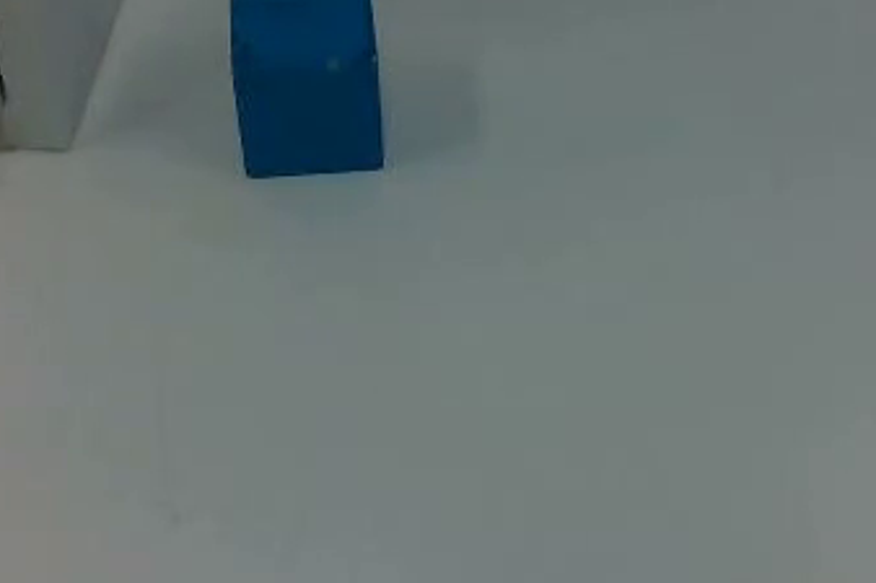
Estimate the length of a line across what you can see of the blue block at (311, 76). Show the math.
Actual span ≈ 4.7 cm
Edges: (235, 82), (377, 72)
Span in the image = √((377 − 235)² + (82 − 72)²) = 142 px
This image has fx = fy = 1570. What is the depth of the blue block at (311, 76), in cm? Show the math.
Depth = focal length × actual span / span in the image = 1570 × 4.7 / 142 = 52.0 cm
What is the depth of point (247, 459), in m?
0.481
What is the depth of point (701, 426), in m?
0.491
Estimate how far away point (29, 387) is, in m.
0.499
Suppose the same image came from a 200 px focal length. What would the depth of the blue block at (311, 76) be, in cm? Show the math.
Depth = focal length × actual span / span in the image = 200 × 4.7 / 142 = 6.6 cm
